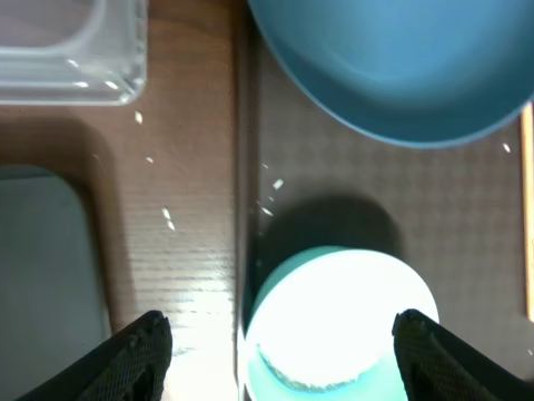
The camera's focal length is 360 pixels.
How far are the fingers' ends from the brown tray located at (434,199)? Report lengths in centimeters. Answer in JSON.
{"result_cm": 20.1}

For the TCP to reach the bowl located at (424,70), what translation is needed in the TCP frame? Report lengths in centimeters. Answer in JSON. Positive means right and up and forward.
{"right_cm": 9.6, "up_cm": 4.5, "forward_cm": 18.0}

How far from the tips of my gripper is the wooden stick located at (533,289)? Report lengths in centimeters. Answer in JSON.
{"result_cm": 28.3}

